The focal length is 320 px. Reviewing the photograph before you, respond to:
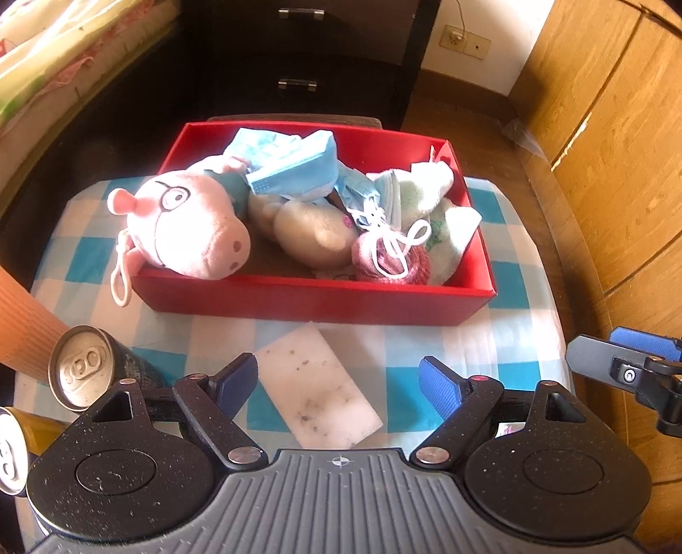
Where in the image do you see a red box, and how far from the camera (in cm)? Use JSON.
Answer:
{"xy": [316, 305], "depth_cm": 23.6}

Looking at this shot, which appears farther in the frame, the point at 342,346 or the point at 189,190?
the point at 342,346

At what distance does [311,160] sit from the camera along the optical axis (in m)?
0.205

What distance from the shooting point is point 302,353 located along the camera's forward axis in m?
0.236

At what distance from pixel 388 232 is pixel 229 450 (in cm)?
17.9

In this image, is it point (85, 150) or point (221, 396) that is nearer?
point (221, 396)

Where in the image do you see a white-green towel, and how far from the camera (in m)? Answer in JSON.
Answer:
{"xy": [431, 200], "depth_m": 0.263}

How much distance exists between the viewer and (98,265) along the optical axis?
0.851ft

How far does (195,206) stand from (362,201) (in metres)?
0.124

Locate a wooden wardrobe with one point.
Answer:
(618, 149)

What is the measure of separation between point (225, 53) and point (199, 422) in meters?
0.775

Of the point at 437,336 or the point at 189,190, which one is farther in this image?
the point at 437,336

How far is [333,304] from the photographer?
233 mm

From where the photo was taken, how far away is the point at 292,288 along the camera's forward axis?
0.693 ft

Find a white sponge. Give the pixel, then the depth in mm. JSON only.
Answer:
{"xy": [318, 390], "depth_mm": 224}

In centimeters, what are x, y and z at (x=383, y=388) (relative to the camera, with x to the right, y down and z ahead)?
(3.5, 8.2, 25.1)

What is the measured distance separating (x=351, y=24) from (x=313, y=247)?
0.575m

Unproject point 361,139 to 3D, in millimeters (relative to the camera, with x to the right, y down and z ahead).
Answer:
(22, -155, 305)

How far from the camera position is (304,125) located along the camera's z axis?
0.947 feet

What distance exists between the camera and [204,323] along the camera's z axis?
255 mm

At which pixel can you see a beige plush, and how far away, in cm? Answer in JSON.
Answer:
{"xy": [311, 230], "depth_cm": 22.1}

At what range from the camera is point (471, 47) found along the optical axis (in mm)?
786

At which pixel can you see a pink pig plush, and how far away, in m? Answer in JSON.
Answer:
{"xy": [188, 226], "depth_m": 0.166}
